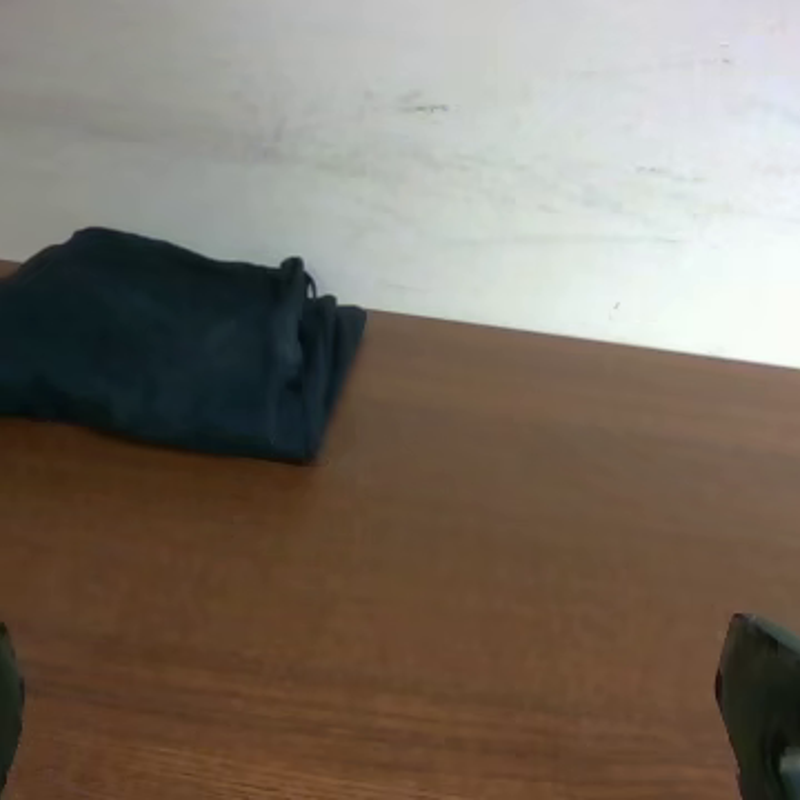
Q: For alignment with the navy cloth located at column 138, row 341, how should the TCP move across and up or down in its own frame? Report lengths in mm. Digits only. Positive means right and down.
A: [-149, 92]
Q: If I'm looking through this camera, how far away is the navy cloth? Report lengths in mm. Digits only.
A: 452
